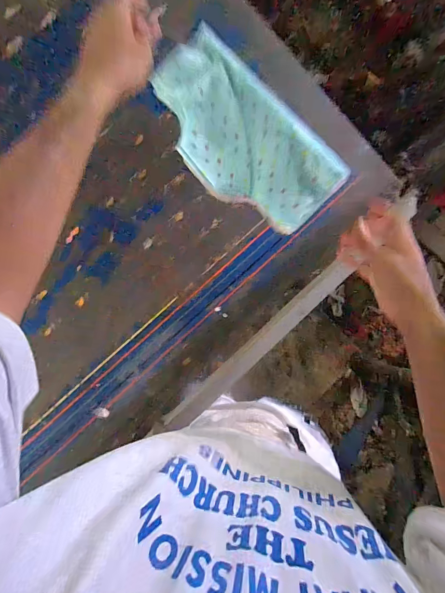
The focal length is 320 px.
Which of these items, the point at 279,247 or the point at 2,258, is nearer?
the point at 2,258

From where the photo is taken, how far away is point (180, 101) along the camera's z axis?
1.609 ft

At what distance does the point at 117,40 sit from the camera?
347 mm

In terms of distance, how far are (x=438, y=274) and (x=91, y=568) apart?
1.682 metres

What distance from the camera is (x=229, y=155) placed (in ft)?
1.612

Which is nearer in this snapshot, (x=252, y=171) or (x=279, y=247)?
(x=252, y=171)

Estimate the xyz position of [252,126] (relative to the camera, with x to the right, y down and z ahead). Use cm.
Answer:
(4.5, -26.0, 49.5)

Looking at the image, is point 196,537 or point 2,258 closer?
point 196,537

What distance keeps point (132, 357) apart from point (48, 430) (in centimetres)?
18.8

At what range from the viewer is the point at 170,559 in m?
0.229

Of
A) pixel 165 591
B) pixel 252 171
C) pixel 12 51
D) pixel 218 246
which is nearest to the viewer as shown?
pixel 165 591

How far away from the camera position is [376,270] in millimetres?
412

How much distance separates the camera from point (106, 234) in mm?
578

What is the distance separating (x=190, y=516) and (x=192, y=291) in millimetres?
377

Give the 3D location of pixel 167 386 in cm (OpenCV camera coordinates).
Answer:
(-10.2, 16.6, 59.7)

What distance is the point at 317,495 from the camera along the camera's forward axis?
339 millimetres

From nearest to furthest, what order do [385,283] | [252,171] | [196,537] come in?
1. [196,537]
2. [385,283]
3. [252,171]

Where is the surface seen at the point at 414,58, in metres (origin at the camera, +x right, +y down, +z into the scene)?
(0.558, -0.691, 0.939)

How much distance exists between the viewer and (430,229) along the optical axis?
63.43 inches

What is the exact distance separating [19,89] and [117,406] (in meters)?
0.489

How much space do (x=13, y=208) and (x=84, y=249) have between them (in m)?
0.277

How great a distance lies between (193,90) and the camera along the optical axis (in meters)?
0.489

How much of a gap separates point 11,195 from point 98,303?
30.5 centimetres
